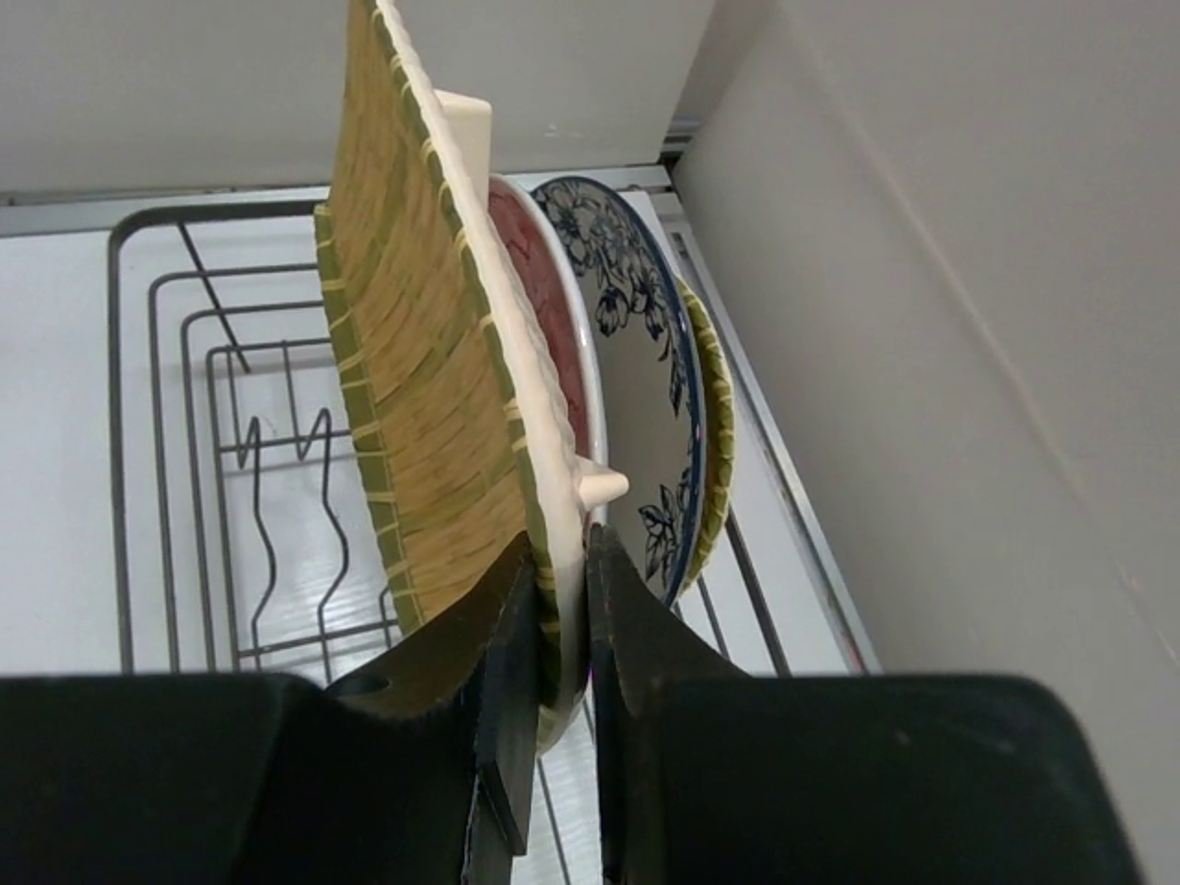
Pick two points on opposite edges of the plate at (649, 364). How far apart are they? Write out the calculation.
Actual size ~ 15.7 cm
Edges: (593, 181), (686, 575)
Apparent size = sqrt((686 - 593)**2 + (575 - 181)**2) = 405 px
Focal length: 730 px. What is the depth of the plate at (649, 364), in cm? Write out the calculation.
Depth = focal length * actual size / apparent size = 730 * 15.7 / 405 = 28.3 cm
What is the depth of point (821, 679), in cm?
3.3
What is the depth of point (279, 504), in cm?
40.0
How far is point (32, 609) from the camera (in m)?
0.350
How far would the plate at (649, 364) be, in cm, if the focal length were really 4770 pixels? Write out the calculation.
Depth = focal length * actual size / apparent size = 4770 * 15.7 / 405 = 184.9 cm
